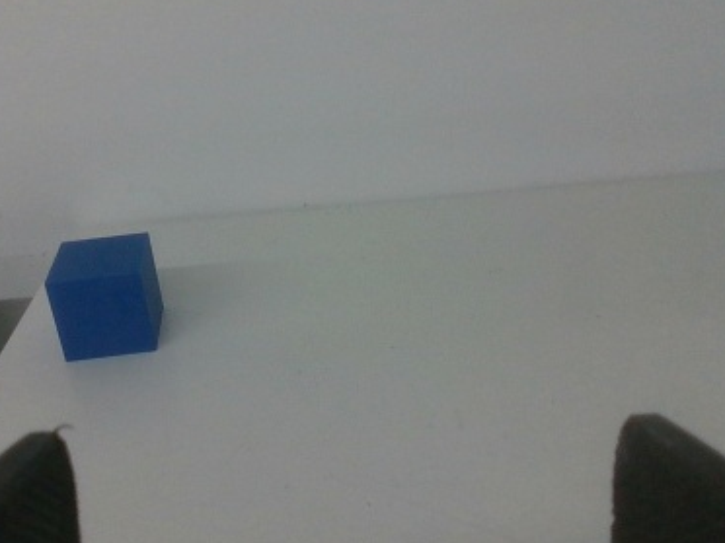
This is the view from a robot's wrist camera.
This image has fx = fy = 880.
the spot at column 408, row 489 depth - 14.9 inches
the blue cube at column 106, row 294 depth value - 18.1 inches
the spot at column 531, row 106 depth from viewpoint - 24.2 inches
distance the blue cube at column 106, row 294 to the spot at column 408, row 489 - 7.6 inches
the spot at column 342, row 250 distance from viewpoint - 22.7 inches
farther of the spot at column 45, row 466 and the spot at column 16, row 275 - the spot at column 16, row 275
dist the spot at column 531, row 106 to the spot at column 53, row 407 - 14.6 inches
